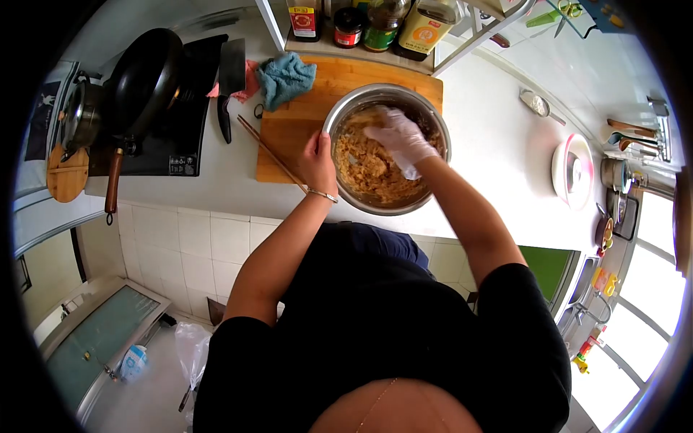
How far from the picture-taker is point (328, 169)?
1.162 ft

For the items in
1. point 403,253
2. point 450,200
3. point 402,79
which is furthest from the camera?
point 402,79

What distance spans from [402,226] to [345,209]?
15.1cm

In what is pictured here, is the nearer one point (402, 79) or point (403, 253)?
point (403, 253)

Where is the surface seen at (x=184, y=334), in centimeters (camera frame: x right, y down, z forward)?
(-88.7, 59.4, 79.7)

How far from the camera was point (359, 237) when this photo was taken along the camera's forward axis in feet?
1.33

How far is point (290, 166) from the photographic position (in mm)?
477

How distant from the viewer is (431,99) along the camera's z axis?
1.524 ft

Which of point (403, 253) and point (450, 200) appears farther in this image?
point (403, 253)

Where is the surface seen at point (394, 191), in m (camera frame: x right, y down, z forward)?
(0.089, -0.067, 0.472)

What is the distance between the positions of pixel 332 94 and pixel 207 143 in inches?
13.75

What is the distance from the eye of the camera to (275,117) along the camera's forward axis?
453 millimetres

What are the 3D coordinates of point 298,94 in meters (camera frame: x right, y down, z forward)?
(-0.123, -0.289, 0.431)

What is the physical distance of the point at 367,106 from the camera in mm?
436

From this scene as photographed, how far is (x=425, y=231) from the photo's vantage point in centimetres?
57.1

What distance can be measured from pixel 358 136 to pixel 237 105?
31.5cm

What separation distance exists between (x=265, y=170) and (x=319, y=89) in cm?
22.7

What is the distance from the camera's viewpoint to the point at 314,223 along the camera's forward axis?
36.1 cm

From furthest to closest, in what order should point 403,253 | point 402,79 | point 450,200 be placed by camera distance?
point 402,79 → point 403,253 → point 450,200

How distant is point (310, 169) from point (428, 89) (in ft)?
1.21

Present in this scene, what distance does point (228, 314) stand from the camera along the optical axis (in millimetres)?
268

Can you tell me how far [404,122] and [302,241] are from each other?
28.5 cm
